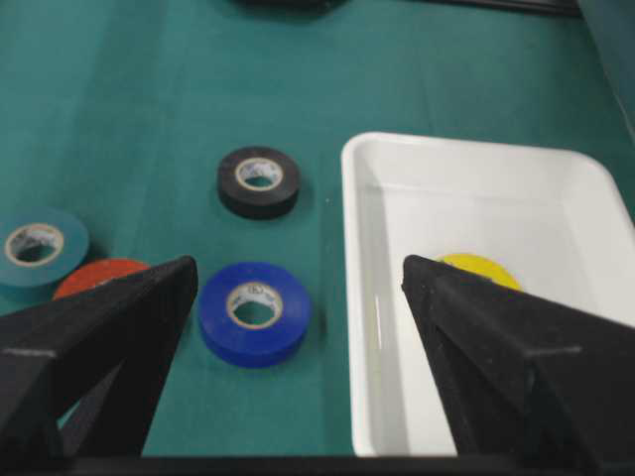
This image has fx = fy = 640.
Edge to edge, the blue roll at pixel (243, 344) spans 71 mm.
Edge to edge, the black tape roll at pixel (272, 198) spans 63 mm.
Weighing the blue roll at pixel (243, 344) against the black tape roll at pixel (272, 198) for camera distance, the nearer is the blue roll.
